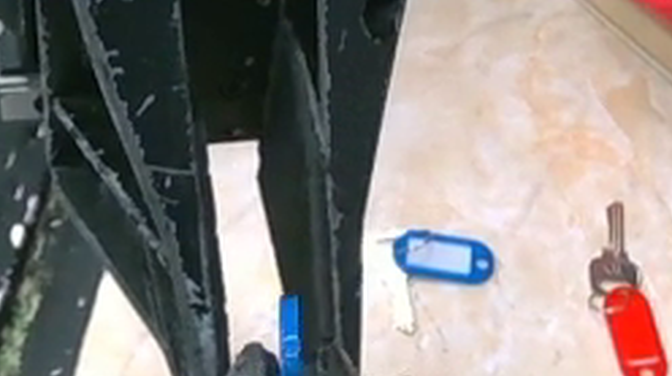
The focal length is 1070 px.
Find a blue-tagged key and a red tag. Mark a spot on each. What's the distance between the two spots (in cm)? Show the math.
Blue-tagged key: at (443, 258), depth ≈ 49.9 cm
Red tag: at (630, 312), depth ≈ 48.8 cm
Offset in the image plane ≈ 8.8 cm
Depth offset = 49.9 - 48.8 = 1.1 cm
Straight-line distance = √(offset in the image plane² + depth offset²) = √(8.8² + 1.1²) = 8.9 cm
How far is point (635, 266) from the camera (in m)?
0.50
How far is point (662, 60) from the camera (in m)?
0.56
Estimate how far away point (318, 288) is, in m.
0.19
